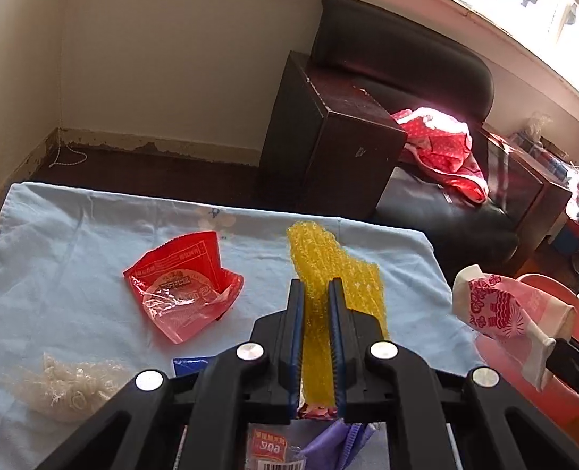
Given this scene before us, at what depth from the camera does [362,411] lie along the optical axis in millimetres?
67

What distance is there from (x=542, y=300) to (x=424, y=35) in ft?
4.015

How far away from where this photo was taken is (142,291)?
258 mm

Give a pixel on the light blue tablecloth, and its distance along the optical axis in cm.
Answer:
[55,245], 26.6 cm

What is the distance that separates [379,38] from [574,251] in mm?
1904

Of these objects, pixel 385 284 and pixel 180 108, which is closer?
pixel 385 284

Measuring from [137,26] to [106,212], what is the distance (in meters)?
1.034

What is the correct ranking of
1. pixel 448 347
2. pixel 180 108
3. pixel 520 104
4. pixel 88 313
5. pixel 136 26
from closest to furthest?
pixel 88 313
pixel 448 347
pixel 136 26
pixel 180 108
pixel 520 104

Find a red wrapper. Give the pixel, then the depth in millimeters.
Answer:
[185,288], 271 millimeters

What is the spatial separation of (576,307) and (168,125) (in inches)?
56.50

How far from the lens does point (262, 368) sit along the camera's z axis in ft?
0.260

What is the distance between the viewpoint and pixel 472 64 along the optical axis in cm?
105.9

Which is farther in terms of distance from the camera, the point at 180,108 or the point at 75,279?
the point at 180,108

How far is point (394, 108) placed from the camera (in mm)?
1013

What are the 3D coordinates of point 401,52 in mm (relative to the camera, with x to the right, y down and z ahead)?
(391, -648, 990)

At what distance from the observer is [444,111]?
3.640 feet

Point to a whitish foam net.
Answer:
(65, 383)

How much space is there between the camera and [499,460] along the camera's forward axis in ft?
0.134

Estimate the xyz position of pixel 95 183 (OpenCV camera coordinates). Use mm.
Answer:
(-739, -178, 1080)

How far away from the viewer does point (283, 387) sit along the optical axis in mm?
75

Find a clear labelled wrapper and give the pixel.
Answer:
[275,468]

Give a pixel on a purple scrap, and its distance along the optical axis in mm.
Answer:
[336,452], 184 mm

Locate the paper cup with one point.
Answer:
(501, 309)
